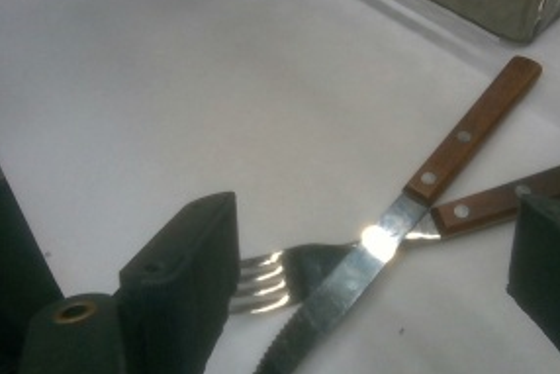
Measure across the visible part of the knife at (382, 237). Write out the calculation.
Actual size: about 1.4 cm
Opposite edges: (369, 227), (396, 249)
Apparent size = sqrt((396 - 369)^2 + (249 - 227)^2) = 35 px
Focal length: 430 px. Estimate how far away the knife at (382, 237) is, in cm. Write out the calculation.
Distance from the camera = focal length * actual size / apparent size = 430 * 1.4 / 35 = 17.2 cm
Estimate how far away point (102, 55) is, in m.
0.263
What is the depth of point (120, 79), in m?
0.250
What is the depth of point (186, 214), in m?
0.087
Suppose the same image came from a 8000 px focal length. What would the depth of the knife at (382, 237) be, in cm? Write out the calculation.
Distance from the camera = focal length * actual size / apparent size = 8000 * 1.4 / 35 = 320.0 cm
